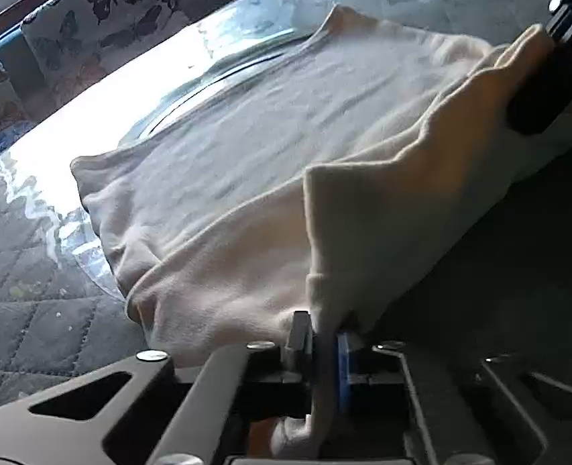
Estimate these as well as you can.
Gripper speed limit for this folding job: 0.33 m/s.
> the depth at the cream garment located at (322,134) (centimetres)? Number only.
31
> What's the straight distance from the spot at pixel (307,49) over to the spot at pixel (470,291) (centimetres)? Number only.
30
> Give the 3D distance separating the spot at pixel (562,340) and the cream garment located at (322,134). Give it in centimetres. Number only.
20
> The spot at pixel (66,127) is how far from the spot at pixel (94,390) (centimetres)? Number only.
50
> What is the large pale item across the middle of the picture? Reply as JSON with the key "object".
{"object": "piece of fabric"}
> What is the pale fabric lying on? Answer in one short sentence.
It is lying on a dark surface that looks quilted on the left.
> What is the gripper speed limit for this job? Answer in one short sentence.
The gripper speed limit is 0.33 m/s.
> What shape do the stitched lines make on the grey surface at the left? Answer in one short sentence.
They make a diamond-like pattern.
